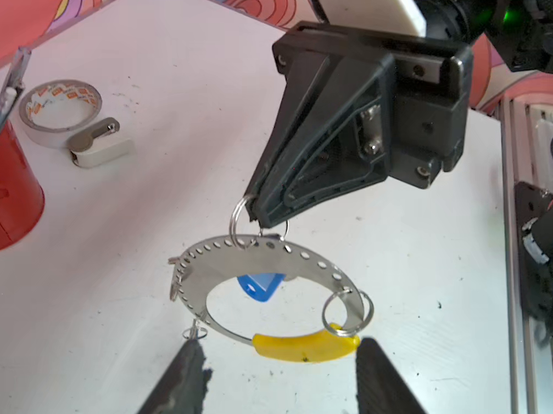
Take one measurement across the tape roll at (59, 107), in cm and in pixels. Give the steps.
Real size: about 9.5 cm
Edges: (27, 134), (86, 83)
Apparent size = sqrt((86 - 27)^2 + (134 - 83)^2) = 78 px
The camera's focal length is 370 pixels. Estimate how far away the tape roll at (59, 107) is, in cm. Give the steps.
Distance from the camera = focal length * real size / apparent size = 370 * 9.5 / 78 = 45.1 cm
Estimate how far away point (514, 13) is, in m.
0.219
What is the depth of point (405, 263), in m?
0.429
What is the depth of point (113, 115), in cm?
48.9
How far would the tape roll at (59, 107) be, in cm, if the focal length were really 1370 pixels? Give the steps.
Distance from the camera = focal length * real size / apparent size = 1370 * 9.5 / 78 = 166.9 cm
